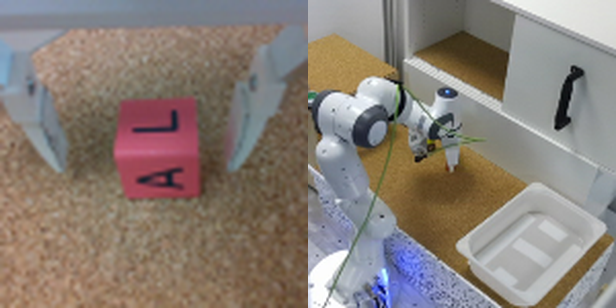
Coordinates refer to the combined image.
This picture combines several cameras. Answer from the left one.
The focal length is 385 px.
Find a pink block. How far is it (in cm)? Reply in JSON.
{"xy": [155, 148], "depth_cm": 17.0}
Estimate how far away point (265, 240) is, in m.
0.175
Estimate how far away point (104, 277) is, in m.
0.171
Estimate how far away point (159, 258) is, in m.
0.174
